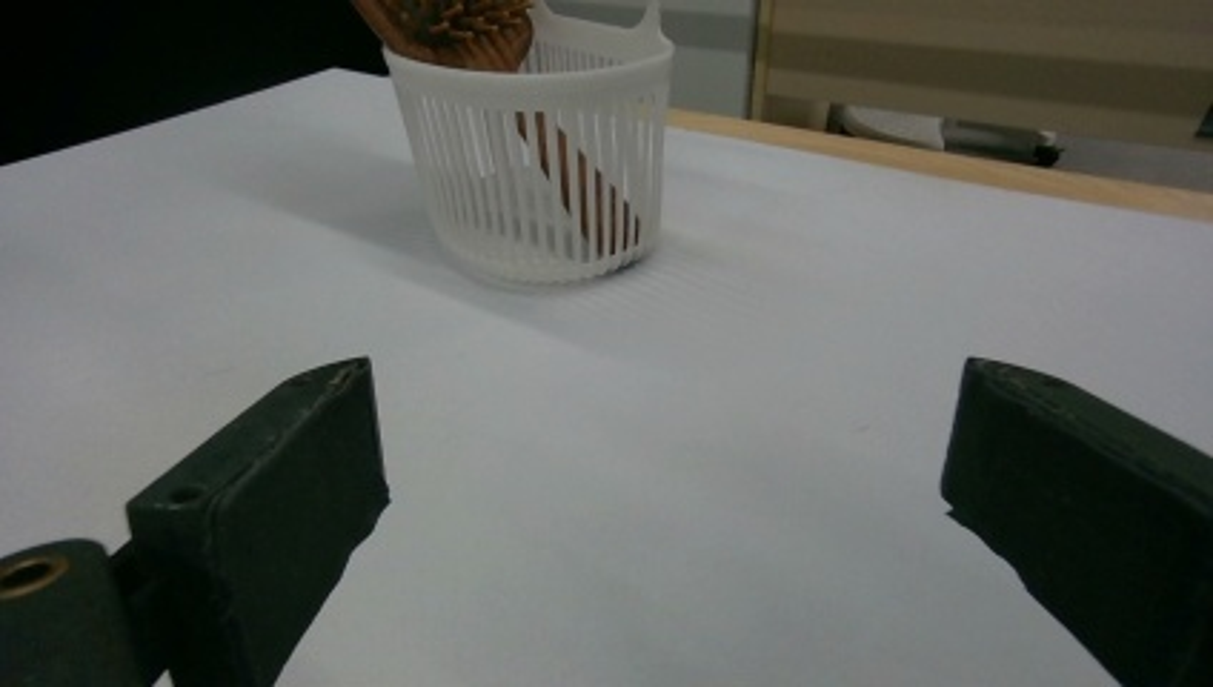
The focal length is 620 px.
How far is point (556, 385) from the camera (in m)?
0.234
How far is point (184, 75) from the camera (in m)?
0.717
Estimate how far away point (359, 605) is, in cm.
16.7
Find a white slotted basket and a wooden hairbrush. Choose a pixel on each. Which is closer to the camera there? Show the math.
White slotted basket: at (536, 141), depth ≈ 24.2 cm
Wooden hairbrush: at (462, 35), depth ≈ 27.3 cm
Comparison: 24.2 < 27.3
Answer: white slotted basket
